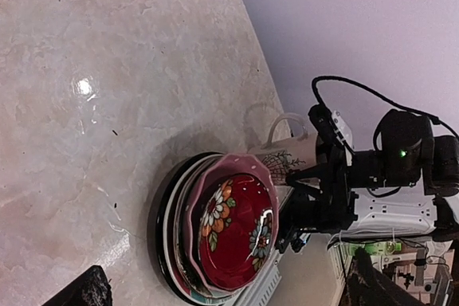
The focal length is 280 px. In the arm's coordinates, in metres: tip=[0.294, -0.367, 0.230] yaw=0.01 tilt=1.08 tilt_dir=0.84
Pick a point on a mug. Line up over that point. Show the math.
Mug: pixel (289, 155)
Where the gripper would land: (48, 234)
Gap right in the picture ≈ 0.327 m
Gap up in the picture ≈ 0.116 m
Picture right, in the arm's axes = (cos(yaw), sin(yaw)) = (cos(0.01), sin(0.01)) = (1.000, 0.010)
Picture up, in the arm's axes = (-sin(yaw), cos(yaw)) = (-0.010, 1.000)
Move = gap right · picture right + gap up · picture up = 0.327 · (1.000, 0.010) + 0.116 · (-0.010, 1.000) = (0.326, 0.119) m
Goal = tip + move = (0.294, -0.367) + (0.326, 0.119) = (0.620, -0.248) m
Length of the move = √(0.326² + 0.119²) = 0.347 m
Lined up before the move (within 0.02 m)? 0.347 ≥ 0.02, so no
